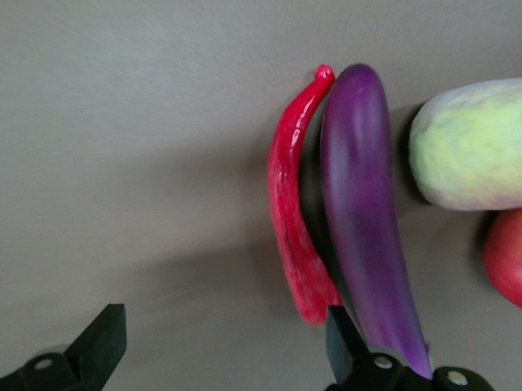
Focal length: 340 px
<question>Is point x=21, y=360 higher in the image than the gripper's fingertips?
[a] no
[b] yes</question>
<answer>[a]</answer>
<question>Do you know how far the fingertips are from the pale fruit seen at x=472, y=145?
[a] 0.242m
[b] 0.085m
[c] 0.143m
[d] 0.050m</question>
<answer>[c]</answer>
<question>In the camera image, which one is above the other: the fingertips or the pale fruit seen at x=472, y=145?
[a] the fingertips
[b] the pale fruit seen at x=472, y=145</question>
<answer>[b]</answer>
